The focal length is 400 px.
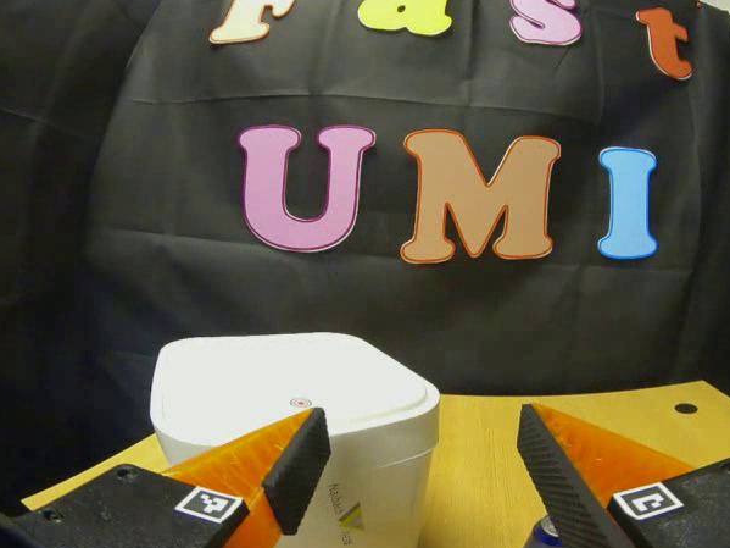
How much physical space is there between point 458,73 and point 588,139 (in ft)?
1.073

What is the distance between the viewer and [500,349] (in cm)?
77.4

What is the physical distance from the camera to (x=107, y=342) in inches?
33.57

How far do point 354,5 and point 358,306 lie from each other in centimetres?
79.3

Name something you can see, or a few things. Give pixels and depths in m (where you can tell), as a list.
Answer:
- blue pop can (545, 546)
- white desktop bin (365, 504): 0.238 m
- wooden table (474, 469): 0.498 m

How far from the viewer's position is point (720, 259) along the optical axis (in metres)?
0.600

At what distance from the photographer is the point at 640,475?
7.4cm

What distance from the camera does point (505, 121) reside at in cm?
69.5

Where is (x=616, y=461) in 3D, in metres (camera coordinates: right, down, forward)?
(0.070, 0.068, 0.085)

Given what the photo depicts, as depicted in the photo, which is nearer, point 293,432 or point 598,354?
point 293,432

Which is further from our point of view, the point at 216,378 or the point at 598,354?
the point at 598,354

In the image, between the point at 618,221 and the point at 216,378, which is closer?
the point at 216,378

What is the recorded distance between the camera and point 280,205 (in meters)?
0.782

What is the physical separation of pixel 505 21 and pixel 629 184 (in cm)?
52.1

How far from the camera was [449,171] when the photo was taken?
72.4 cm

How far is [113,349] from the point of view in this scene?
0.858m

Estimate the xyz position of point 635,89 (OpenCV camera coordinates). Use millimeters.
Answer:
(605, -464, 617)

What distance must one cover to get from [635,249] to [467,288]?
0.392 m
